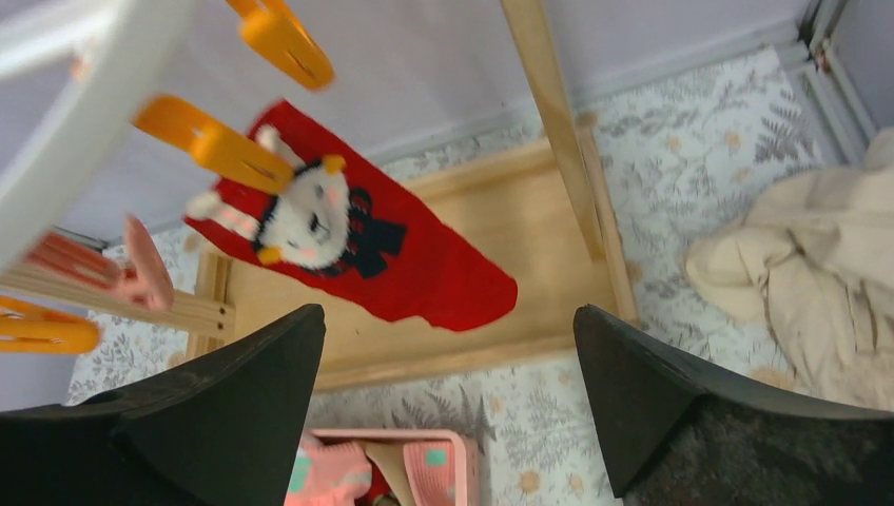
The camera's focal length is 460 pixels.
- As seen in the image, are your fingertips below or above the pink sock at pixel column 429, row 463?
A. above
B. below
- A.
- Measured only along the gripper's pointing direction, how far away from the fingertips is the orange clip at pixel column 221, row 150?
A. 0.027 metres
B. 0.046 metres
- B.
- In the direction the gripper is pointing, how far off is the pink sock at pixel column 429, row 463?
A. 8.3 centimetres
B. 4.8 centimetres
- B.
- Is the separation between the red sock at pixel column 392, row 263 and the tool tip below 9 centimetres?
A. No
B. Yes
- A.
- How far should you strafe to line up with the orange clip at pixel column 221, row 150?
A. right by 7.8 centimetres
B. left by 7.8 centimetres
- B.
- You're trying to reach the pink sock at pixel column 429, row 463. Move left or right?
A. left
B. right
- A.
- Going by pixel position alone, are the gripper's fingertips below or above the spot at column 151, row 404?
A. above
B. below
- A.
